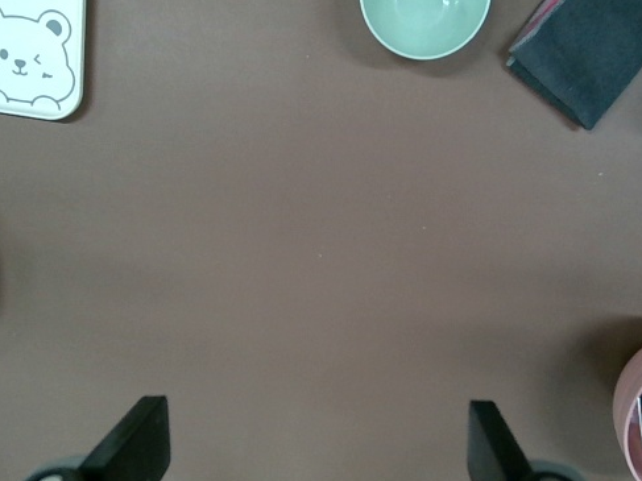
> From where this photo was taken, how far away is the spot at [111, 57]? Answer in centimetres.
54.2 cm.
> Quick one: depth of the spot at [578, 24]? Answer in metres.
0.476 m.
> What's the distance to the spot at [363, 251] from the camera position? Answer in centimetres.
56.3 cm.
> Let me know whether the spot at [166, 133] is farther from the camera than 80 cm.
No.
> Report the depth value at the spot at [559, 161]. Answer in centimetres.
52.2 cm.
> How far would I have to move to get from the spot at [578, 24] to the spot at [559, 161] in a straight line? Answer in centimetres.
13.7 cm.
